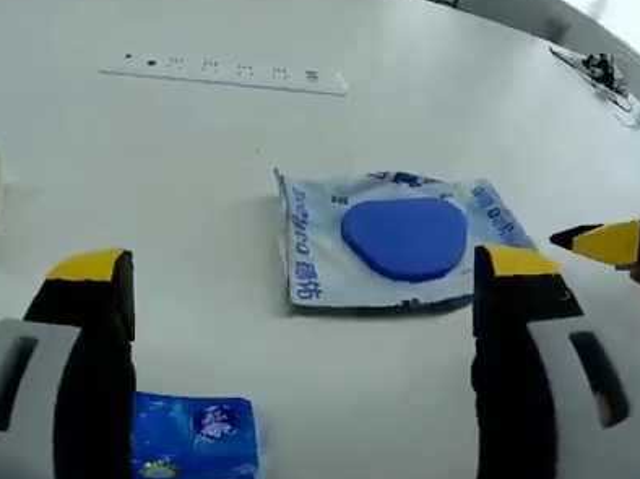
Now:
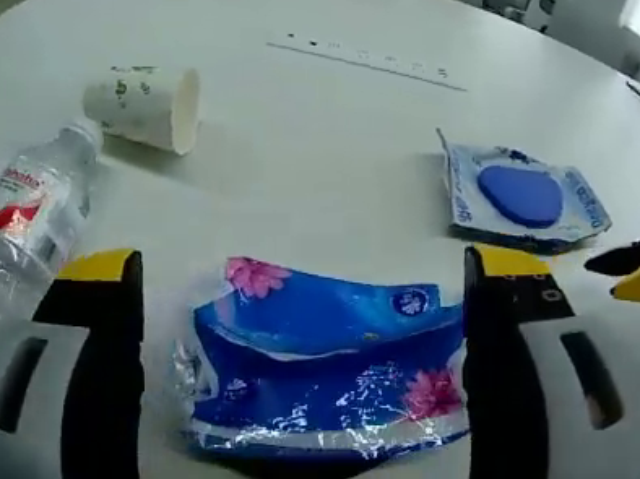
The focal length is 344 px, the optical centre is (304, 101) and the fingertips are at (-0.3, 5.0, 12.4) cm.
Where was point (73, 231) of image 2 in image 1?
out of view
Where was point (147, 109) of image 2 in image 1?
out of view
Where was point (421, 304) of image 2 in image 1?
[230, 425]
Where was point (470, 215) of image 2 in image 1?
[319, 286]
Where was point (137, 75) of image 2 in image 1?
out of view
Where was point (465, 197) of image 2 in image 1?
[315, 259]
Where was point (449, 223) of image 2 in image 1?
[287, 301]
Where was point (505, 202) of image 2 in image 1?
[379, 254]
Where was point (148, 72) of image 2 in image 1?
out of view
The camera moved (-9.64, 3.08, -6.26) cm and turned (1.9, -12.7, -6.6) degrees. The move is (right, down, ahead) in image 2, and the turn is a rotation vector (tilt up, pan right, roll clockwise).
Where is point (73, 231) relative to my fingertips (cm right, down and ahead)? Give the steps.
Match in image 1: out of view, so can't triangulate
Estimated depth ≈ 15.7 cm
Right of the camera ≈ -13.4 cm
Down from the camera ≈ 7.6 cm
Offset = (right, down, depth) - fingertips = (-13.4, 7.6, 15.7) - (-0.3, 5.0, 12.4) = (-13.1, 2.6, 3.3) cm
Is that point where the fingertips would close? no
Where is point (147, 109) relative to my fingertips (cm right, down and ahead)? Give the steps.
Match in image 1: out of view, so can't triangulate
Estimated depth ≈ 21.8 cm
Right of the camera ≈ -10.7 cm
Down from the camera ≈ 0.6 cm
Offset = (right, down, depth) - fingertips = (-10.7, 0.6, 21.8) - (-0.3, 5.0, 12.4) = (-10.4, -4.4, 9.4) cm
Is that point where the fingertips would close? no
